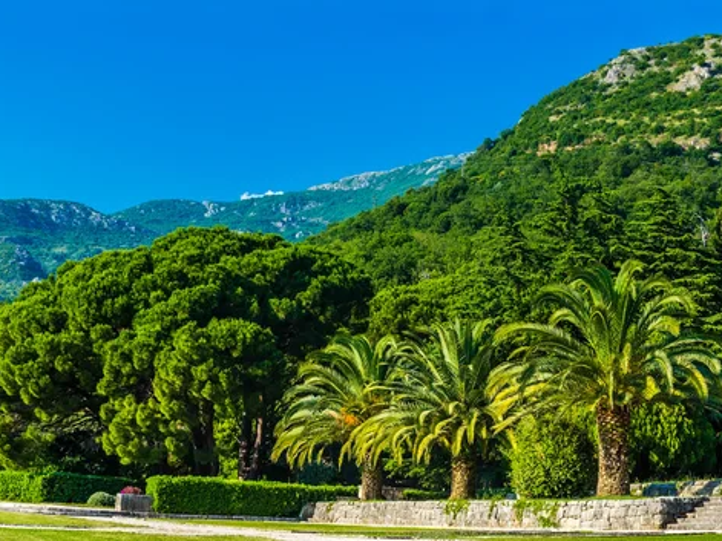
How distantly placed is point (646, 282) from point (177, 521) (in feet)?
54.4

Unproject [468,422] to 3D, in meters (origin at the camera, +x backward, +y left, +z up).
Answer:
(-35.39, -3.83, -5.42)

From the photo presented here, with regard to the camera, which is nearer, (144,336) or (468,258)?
(144,336)

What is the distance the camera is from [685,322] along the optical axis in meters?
41.7

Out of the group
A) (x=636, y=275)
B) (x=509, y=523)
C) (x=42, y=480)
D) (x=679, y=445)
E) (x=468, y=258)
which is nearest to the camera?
(x=509, y=523)

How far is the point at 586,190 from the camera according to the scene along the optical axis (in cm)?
6467

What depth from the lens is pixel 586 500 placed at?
26171 millimetres

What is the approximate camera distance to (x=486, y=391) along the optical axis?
33.1 m

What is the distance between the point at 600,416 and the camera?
30008 mm

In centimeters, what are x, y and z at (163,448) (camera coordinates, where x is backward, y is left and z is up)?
(-4439, 884, -795)

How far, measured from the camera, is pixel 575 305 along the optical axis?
30246 mm

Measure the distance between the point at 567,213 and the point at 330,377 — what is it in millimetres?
22294

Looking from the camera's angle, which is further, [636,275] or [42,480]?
[636,275]

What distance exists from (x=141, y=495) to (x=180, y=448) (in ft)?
18.7

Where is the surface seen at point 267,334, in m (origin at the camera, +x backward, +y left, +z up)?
(-43.74, 4.12, -2.84)

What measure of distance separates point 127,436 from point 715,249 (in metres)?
32.0

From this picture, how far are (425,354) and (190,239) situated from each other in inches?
685

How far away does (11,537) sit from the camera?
17831 mm

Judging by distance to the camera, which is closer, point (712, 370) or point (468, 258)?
point (712, 370)

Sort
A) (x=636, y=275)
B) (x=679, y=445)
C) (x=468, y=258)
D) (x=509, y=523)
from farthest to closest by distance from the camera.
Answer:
(x=468, y=258) → (x=636, y=275) → (x=679, y=445) → (x=509, y=523)

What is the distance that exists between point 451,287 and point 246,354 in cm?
1495

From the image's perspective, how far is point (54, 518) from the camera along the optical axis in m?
28.4

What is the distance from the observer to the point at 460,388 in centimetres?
3592
